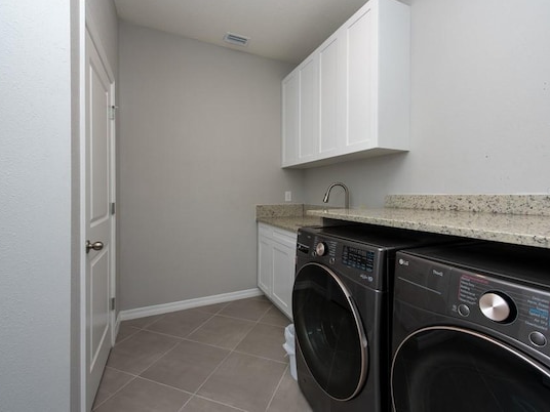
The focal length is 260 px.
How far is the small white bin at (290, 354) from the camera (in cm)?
155.1
